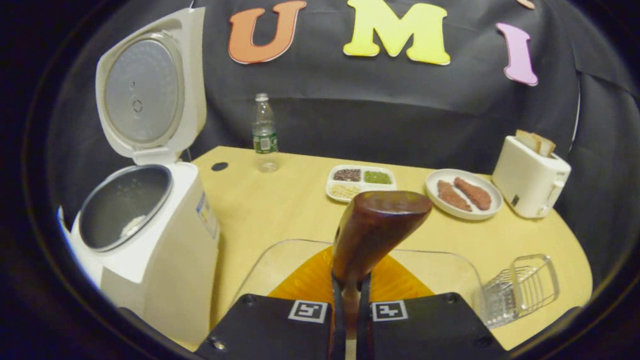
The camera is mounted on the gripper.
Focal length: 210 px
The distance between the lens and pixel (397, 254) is 277 millimetres.
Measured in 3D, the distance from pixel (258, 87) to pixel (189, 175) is 549 millimetres.
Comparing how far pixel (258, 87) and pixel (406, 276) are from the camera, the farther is pixel (258, 87).
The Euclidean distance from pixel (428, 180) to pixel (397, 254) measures 245 millimetres.
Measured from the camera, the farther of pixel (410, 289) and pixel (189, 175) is pixel (189, 175).
